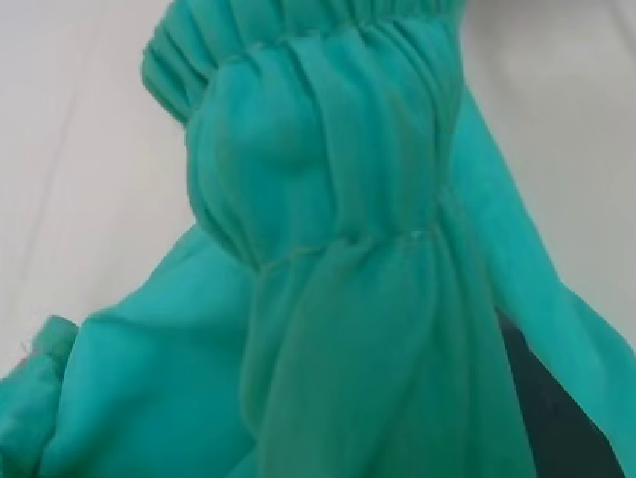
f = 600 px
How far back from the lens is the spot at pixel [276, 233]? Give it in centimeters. roughly 6.1 centimeters
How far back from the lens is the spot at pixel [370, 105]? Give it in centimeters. roughly 6.0 centimeters
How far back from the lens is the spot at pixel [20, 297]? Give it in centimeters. roughly 29.8 centimeters
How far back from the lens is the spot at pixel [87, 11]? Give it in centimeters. roughly 40.7 centimeters
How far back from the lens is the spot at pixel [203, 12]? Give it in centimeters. roughly 6.3 centimeters
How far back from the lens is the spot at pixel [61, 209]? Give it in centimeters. roughly 32.2 centimeters
